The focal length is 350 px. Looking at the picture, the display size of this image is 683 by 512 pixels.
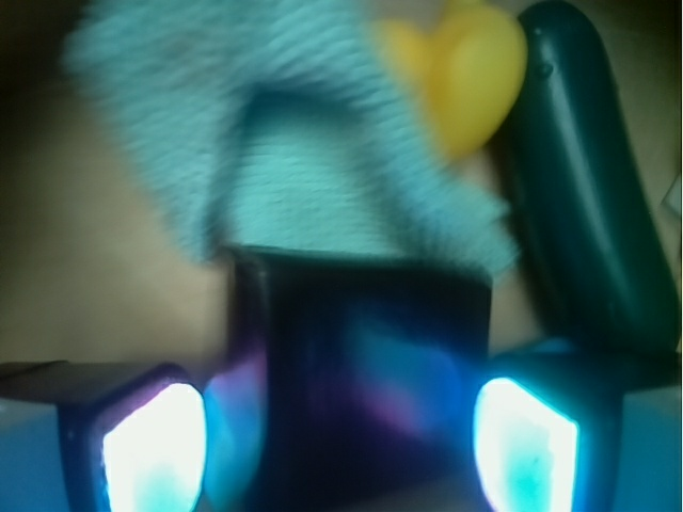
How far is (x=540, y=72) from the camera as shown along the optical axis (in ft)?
0.265

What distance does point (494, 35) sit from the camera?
0.080 metres

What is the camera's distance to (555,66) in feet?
0.262

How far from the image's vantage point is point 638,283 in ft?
0.242

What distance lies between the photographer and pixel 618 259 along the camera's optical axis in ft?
0.248

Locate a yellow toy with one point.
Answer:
[464, 74]

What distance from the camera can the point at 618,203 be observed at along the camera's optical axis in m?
0.078

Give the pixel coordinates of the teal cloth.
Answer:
(268, 139)

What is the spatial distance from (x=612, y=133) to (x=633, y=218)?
0.021 meters

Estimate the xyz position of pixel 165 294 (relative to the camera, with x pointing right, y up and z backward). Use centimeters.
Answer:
(-4.3, -0.9, -9.5)

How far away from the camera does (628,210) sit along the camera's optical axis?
0.077 m

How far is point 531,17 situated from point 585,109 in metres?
0.027

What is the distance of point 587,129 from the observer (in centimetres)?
7.9

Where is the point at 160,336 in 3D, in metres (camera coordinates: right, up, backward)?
(-0.045, -0.021, -0.095)
